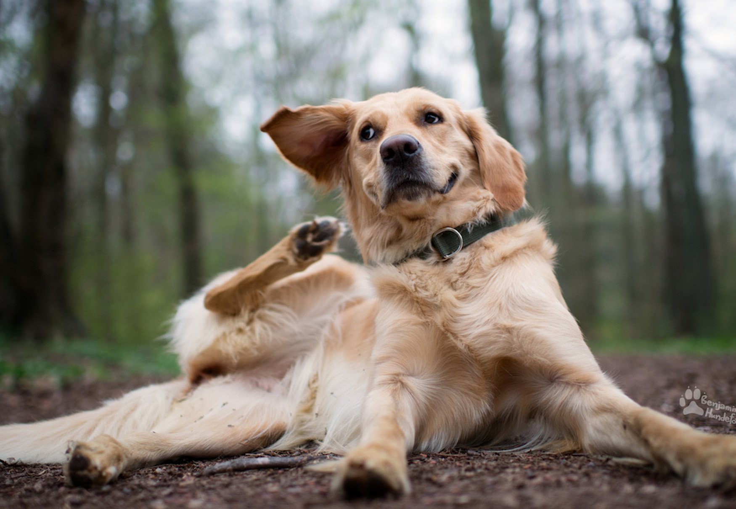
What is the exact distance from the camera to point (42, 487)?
6.36ft

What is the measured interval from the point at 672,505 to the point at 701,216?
9.58 metres

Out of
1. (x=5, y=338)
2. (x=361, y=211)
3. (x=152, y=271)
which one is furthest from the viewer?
(x=152, y=271)

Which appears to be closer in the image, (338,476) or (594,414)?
(338,476)

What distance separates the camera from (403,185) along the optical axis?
2.54 m

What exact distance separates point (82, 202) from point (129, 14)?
14.7ft

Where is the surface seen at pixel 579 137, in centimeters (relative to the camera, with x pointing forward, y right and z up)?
(1460, 609, 336)

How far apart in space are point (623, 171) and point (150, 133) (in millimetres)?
13447

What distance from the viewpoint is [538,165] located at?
14578mm

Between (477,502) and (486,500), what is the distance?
35mm

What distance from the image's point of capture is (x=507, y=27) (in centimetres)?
889

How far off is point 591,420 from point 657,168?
12707 mm

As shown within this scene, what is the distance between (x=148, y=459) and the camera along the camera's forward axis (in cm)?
224

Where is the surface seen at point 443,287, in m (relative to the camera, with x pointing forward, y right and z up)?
(2.35, 0.35, -0.15)

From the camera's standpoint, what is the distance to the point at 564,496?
144 centimetres

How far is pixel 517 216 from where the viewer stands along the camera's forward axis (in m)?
2.82

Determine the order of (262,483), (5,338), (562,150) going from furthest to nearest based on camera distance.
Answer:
(562,150) > (5,338) > (262,483)

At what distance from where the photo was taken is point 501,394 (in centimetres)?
228

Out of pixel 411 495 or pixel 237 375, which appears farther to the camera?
pixel 237 375

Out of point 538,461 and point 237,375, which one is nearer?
point 538,461

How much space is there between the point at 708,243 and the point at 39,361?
10.7 m

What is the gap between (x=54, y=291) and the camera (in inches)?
308

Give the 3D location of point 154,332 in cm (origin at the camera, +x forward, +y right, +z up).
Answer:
(1240, -522, -192)
